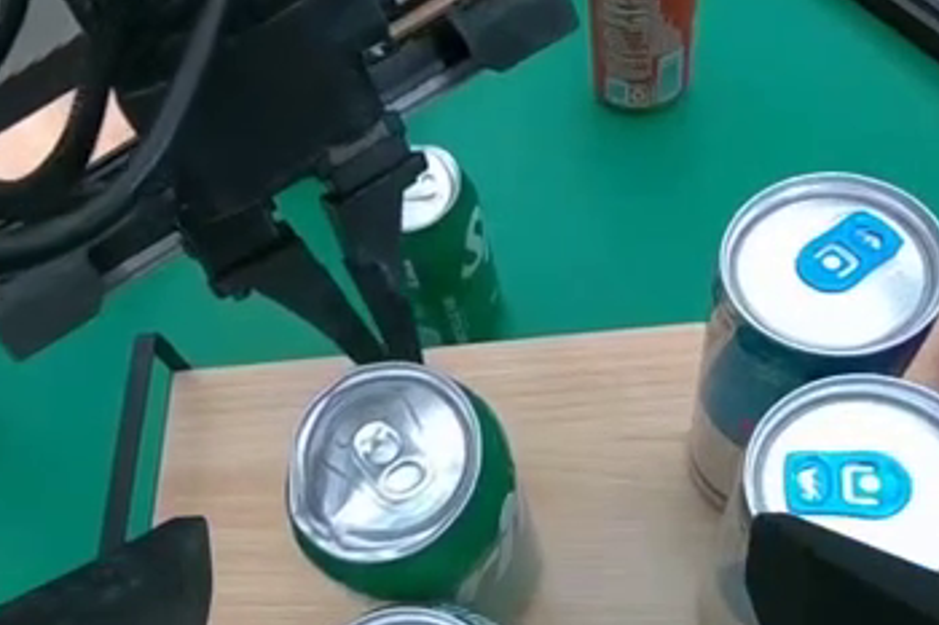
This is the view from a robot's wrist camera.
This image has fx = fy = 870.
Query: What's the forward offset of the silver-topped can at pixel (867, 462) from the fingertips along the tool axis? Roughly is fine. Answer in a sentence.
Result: Counting only the direction the gripper points, the silver-topped can at pixel (867, 462) is ahead of the jaw tips by 8 cm.
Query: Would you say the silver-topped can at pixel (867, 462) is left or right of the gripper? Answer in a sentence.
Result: The side of the gripper that the silver-topped can at pixel (867, 462) is on is the right.
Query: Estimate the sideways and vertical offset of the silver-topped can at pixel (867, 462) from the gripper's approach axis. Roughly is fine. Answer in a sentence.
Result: The gripper should go 9 cm to the right and 2 cm down.
